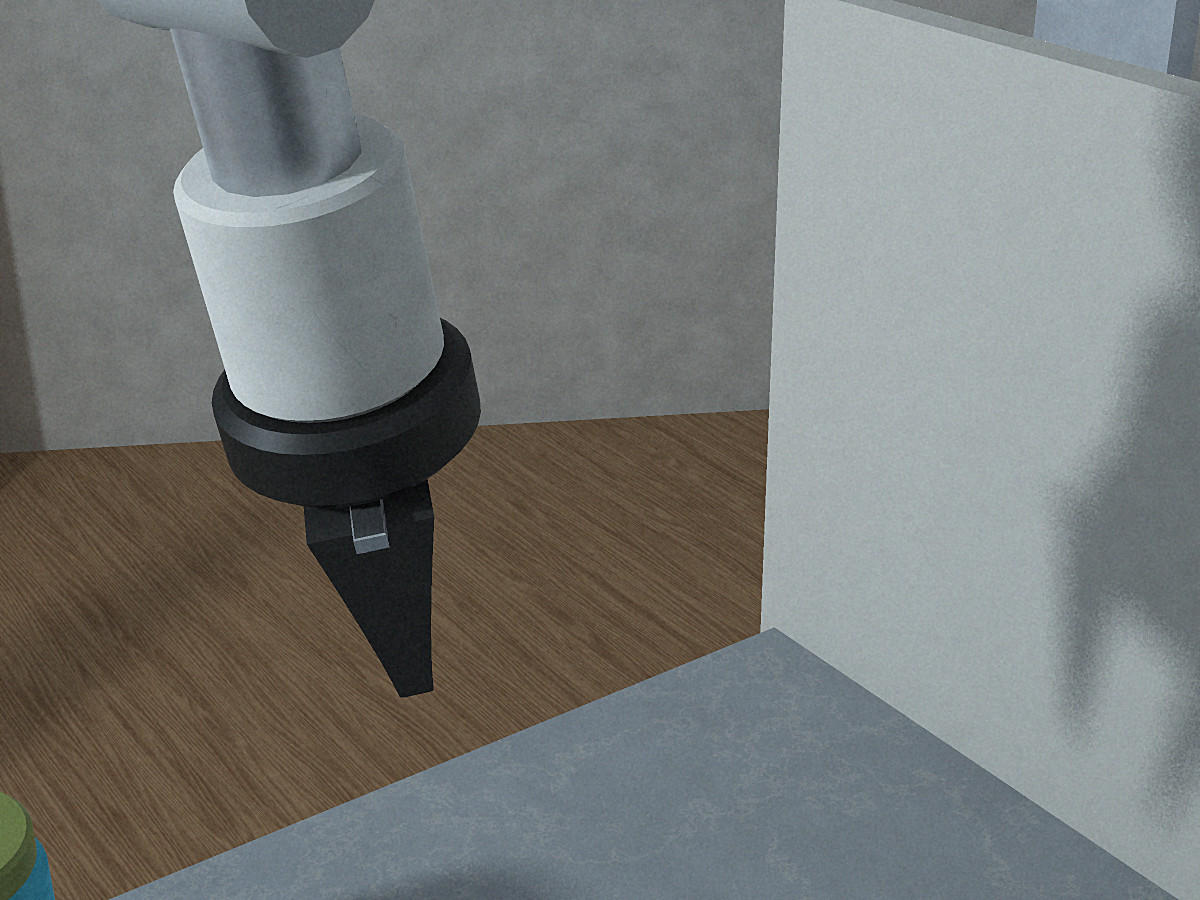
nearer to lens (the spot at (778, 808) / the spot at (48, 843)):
spot at (778, 808)
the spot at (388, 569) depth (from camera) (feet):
1.9
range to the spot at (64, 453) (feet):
9.5
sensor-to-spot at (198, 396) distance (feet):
9.5
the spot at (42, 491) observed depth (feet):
9.1
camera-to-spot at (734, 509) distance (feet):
8.9
